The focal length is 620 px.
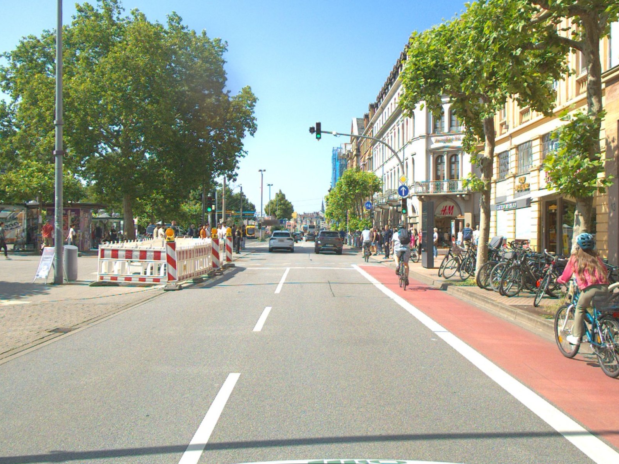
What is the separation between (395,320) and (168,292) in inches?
328

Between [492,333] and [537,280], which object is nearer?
[492,333]

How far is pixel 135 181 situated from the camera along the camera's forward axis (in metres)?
45.5

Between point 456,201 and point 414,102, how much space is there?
36.1 meters

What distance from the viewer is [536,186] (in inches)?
995

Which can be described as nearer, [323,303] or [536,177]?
[323,303]

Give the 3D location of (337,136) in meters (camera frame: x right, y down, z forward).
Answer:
(1.45, -4.81, 32.86)

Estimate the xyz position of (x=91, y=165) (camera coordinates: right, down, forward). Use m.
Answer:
(-17.26, -5.00, 49.82)

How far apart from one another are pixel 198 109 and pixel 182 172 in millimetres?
4662

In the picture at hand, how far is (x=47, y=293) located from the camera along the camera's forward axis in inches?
612

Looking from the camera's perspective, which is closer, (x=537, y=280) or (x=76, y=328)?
(x=76, y=328)

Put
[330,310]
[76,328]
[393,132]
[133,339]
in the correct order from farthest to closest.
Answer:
[393,132], [330,310], [76,328], [133,339]

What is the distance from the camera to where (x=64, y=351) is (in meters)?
8.16

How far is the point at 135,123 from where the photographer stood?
158 ft

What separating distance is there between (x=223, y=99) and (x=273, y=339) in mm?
39882

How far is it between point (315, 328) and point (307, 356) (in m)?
2.07

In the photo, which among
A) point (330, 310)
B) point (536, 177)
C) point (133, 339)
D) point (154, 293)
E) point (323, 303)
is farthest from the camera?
point (536, 177)

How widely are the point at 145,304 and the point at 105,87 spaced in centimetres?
3534

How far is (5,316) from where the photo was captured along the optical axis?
11.5 m

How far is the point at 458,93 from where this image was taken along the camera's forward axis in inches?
674

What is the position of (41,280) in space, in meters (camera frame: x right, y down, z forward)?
(-7.93, 1.37, 18.71)

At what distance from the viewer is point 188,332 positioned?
943cm

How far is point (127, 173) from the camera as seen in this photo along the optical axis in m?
46.2
